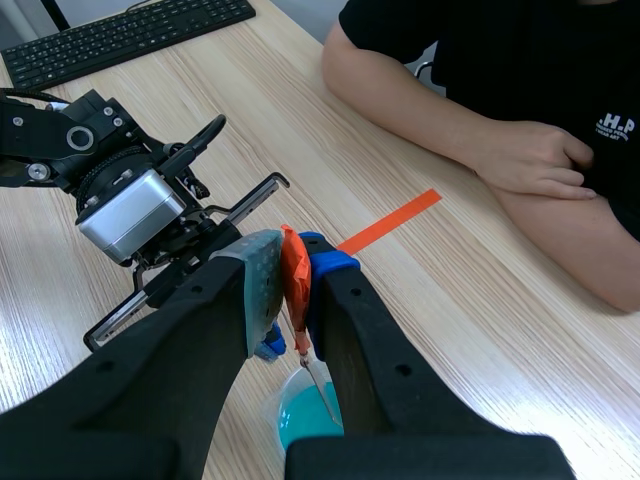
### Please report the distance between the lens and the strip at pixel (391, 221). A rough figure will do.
49cm

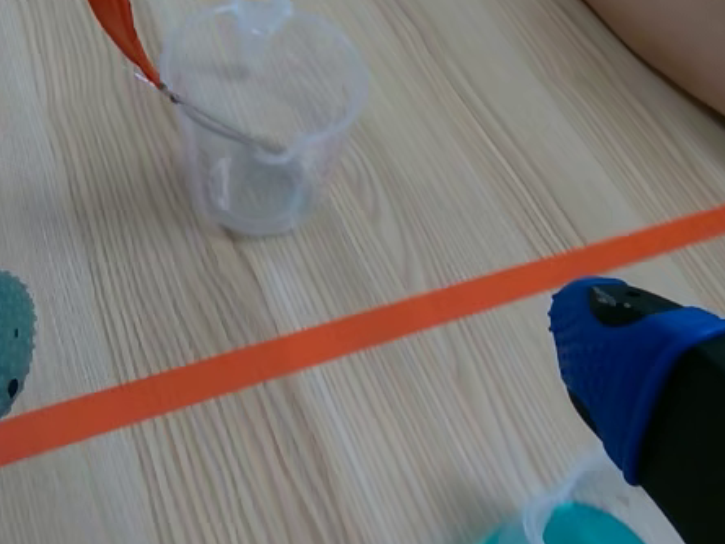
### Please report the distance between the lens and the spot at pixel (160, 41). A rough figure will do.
41cm

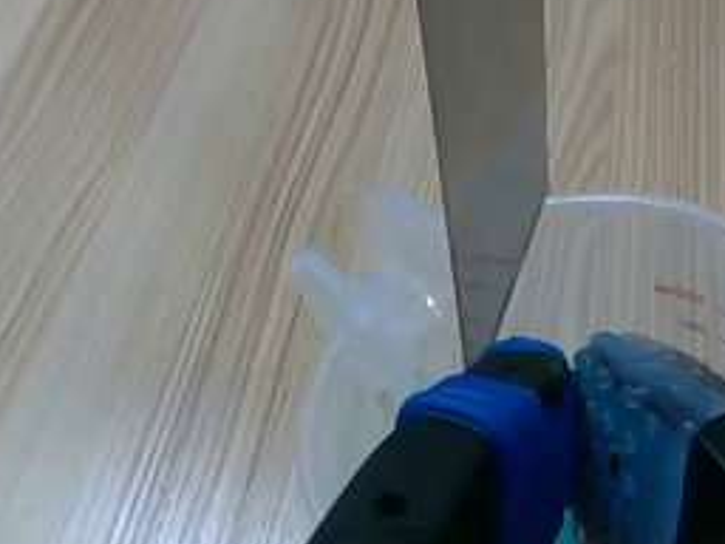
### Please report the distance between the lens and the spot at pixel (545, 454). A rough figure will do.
11cm

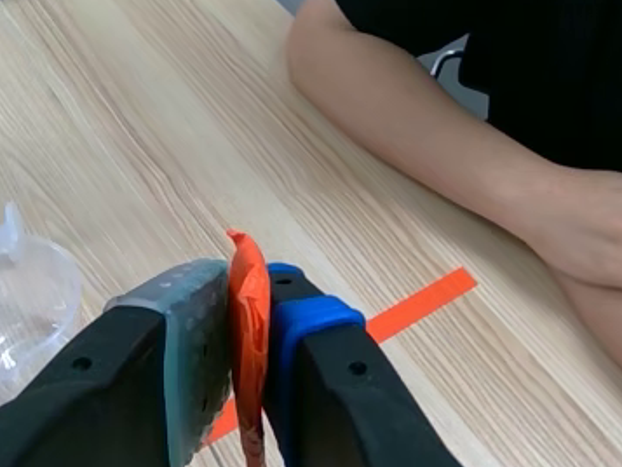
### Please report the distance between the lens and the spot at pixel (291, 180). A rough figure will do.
59cm

